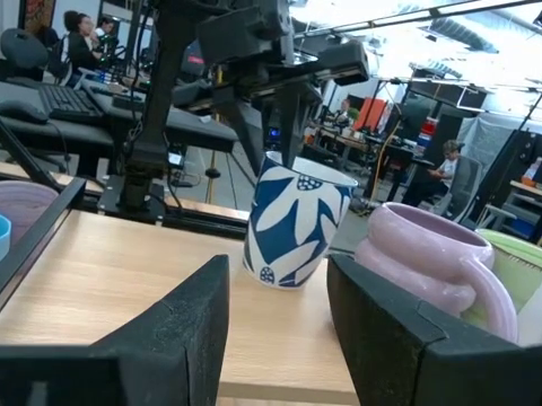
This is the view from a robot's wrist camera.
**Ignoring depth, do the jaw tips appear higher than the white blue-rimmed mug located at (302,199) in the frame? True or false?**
False.

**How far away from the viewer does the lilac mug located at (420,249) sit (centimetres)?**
The camera is 23.1 centimeters from the lilac mug located at (420,249).

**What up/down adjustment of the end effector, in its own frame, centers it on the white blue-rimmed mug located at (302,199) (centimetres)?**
The TCP, moving up or down in gripper coordinates to center on the white blue-rimmed mug located at (302,199), needs to go 4.6 centimeters down.

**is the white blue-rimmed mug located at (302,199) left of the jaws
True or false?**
false

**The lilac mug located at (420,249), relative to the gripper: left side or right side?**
Confirmed: right.

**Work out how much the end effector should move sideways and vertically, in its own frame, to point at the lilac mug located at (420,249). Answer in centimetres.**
To center the lilac mug located at (420,249) on the tool axis, the gripper moves 9.9 centimeters right and 5.3 centimeters down.

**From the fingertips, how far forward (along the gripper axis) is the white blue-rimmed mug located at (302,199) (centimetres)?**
Looks like 18.7 centimeters.

